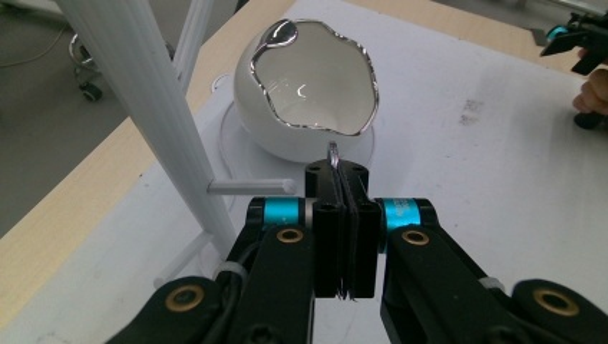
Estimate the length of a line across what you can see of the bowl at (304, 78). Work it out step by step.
True size ≈ 13.6 cm
Edges: (234, 90), (377, 90)
Apparent size = 377 - 234 = 143 px
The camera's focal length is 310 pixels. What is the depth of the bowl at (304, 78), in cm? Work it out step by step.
Depth = focal length × true size / apparent size = 310 × 13.6 / 143 = 29.5 cm
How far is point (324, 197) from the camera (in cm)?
9.3
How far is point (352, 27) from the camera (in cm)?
46.0
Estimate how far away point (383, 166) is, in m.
0.337
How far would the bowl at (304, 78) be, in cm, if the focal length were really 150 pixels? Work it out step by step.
Depth = focal length × true size / apparent size = 150 × 13.6 / 143 = 14.3 cm
